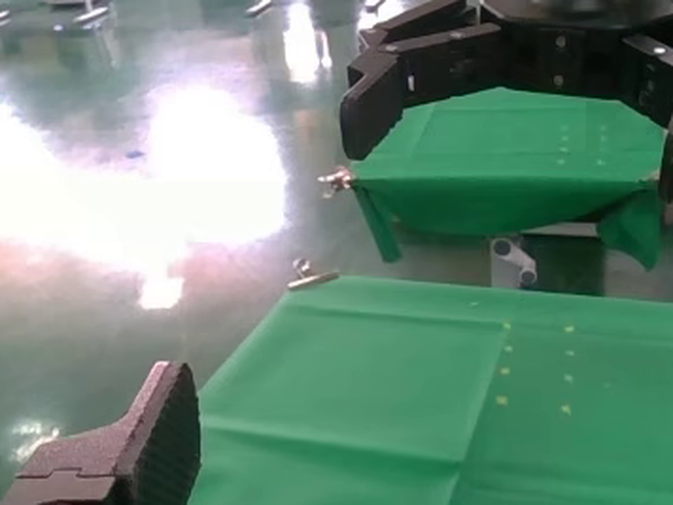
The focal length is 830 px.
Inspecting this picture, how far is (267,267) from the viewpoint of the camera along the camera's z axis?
8.681 ft

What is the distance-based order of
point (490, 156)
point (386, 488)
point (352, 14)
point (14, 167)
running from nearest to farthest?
1. point (386, 488)
2. point (490, 156)
3. point (14, 167)
4. point (352, 14)

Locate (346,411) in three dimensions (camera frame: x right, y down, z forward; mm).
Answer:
(12, 173, 882)

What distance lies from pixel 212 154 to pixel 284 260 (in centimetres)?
103.0

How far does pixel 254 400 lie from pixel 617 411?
396mm

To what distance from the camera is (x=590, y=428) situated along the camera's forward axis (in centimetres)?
82.5

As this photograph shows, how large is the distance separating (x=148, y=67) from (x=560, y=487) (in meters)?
4.333

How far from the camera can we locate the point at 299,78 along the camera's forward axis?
444.0cm

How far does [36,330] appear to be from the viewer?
2398 millimetres

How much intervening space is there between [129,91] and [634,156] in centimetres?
332.3

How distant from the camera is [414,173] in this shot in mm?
1497

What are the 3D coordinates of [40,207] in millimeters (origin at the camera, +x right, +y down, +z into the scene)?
(-1082, -158, 3167)

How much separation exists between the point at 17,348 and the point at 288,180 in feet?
4.235

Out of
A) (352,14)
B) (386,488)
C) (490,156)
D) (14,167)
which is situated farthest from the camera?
(352,14)

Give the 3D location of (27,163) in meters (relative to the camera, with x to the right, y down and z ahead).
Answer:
(-1.262, -0.355, 3.560)

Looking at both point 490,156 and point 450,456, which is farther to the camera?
point 490,156

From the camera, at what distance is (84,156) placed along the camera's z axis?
11.766 feet

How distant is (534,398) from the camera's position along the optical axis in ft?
2.869

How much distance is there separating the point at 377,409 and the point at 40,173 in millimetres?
2902

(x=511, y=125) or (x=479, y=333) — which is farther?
(x=511, y=125)

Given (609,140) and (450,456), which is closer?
(450,456)

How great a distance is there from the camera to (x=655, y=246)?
1.493 metres

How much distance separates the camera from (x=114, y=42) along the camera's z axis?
5251 millimetres
